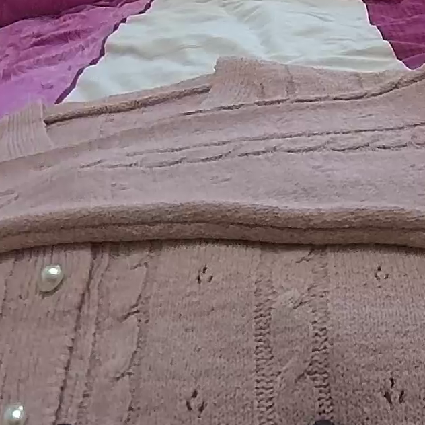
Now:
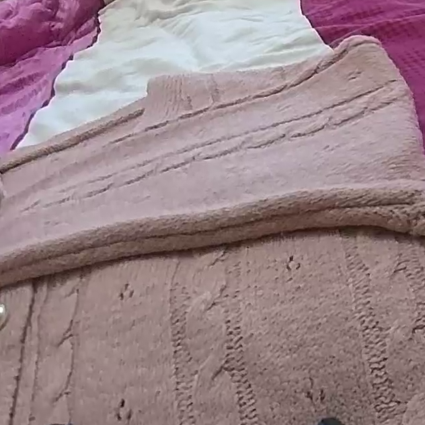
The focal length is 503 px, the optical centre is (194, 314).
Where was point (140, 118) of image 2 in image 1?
[207, 95]
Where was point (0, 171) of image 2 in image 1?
[46, 122]
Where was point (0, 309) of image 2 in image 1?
[55, 270]
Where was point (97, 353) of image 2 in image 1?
[168, 334]
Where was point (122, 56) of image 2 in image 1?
[181, 27]
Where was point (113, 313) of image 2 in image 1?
[189, 294]
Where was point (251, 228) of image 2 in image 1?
[342, 232]
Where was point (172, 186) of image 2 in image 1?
[253, 172]
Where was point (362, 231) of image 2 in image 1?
out of view
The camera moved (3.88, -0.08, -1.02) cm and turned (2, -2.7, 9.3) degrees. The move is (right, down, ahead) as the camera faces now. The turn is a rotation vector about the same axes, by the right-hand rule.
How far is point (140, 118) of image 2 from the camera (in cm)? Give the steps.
Match in image 1: (207, 95)
Lens distortion: too large to triangulate
Estimated depth: about 33.6 cm
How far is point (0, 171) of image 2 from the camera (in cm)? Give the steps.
Match in image 1: (46, 122)
Lens distortion: too large to triangulate
Estimated depth: about 37.8 cm
